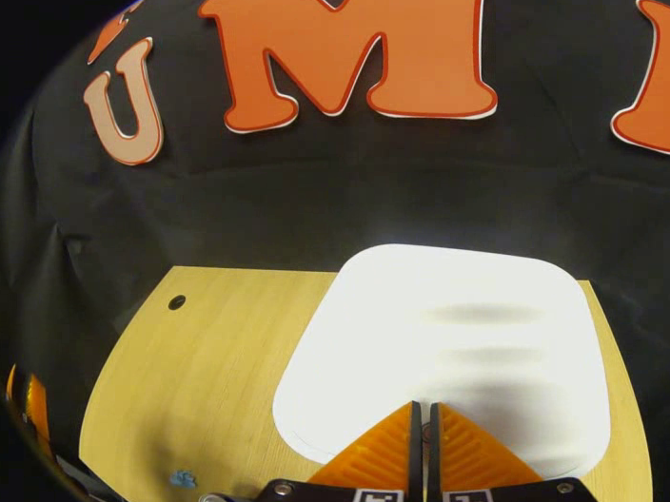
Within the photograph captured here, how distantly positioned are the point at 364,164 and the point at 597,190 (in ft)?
1.10

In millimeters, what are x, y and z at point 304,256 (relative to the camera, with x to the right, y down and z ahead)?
(-63, 11, 617)

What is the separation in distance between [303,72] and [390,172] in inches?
7.87

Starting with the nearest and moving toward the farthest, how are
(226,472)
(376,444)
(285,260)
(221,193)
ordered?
(376,444), (226,472), (221,193), (285,260)

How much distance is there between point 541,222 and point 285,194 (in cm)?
40.9

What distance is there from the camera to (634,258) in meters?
0.35

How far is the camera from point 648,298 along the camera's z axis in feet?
1.15

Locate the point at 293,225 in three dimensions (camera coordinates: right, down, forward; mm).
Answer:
(-77, -52, 553)

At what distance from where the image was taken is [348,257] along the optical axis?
579mm

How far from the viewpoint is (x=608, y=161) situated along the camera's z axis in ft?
0.86

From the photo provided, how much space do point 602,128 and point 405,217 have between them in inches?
12.83

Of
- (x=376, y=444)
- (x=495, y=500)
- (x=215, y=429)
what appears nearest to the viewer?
(x=495, y=500)

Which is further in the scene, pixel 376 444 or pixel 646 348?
pixel 646 348

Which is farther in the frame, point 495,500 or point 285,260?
point 285,260

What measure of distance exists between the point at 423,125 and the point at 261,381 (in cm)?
49.3

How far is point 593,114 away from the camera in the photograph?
230mm

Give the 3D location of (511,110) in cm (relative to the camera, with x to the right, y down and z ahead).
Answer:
(18.6, -19.4, 27.7)

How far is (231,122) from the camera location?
40.0cm

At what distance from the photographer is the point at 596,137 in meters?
0.25

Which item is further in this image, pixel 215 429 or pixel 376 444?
pixel 215 429

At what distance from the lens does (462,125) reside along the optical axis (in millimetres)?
317

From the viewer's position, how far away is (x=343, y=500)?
0.06 m

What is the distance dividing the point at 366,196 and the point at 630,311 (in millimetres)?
595
